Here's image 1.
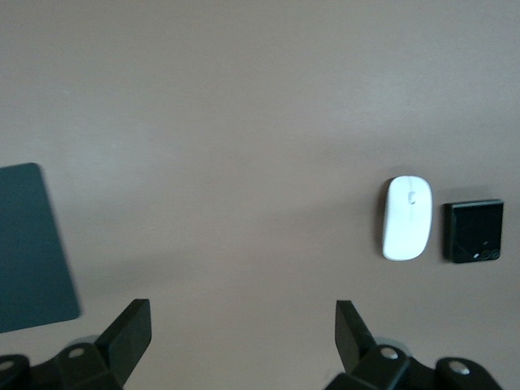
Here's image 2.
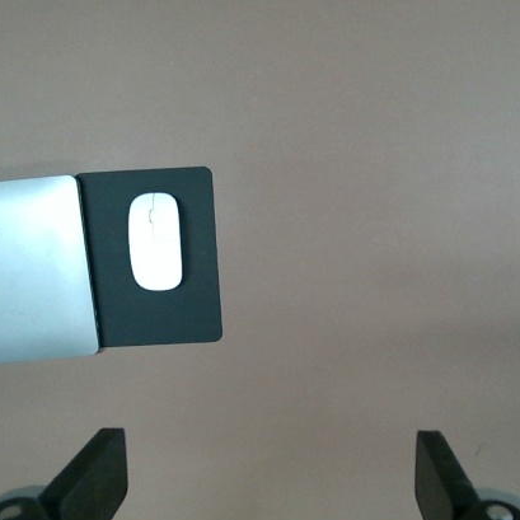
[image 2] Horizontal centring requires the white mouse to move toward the right.
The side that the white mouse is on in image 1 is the right.
